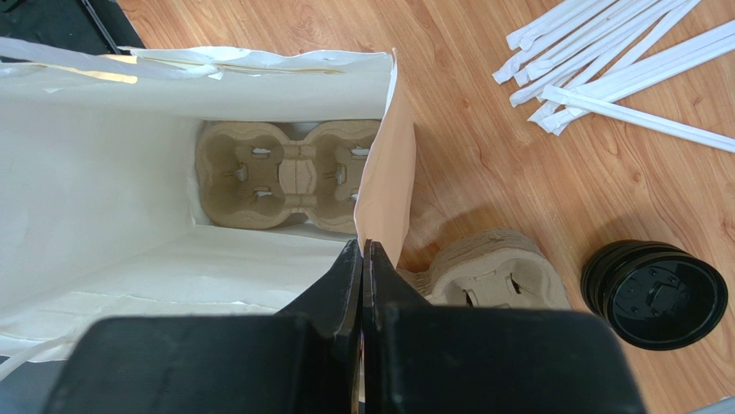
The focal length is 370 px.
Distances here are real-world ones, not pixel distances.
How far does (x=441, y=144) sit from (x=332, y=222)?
138 mm

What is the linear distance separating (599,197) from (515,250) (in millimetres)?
146

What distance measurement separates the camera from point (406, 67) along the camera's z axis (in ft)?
1.224

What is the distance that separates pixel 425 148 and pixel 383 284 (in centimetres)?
30.6

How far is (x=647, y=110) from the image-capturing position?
0.351 meters

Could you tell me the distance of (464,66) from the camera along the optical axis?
36.5 centimetres

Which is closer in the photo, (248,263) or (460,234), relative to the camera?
(248,263)

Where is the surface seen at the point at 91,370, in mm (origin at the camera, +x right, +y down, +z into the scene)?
(-23, 14, 32)

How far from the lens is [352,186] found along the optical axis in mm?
373

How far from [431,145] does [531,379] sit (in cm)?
36.6

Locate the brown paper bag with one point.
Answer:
[384, 156]

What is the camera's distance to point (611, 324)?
0.323 metres

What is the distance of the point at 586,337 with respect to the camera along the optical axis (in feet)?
0.107

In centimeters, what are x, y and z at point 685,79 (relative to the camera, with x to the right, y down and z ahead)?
(30.2, -11.8, 34.2)

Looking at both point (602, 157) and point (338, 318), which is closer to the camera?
point (338, 318)

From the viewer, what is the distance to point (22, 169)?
21.9 centimetres

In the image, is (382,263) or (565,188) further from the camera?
(565,188)

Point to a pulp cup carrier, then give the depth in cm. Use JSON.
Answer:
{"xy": [284, 177], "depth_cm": 36.2}

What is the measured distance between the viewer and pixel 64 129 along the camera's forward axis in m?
0.237
